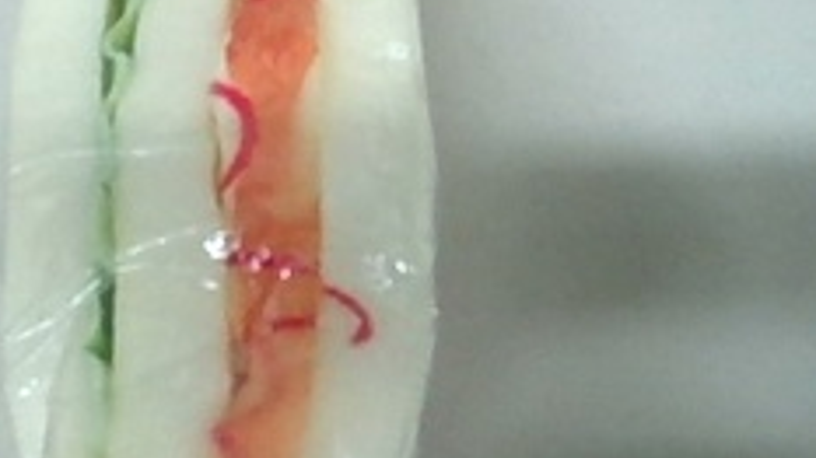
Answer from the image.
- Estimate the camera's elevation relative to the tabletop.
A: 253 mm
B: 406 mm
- A
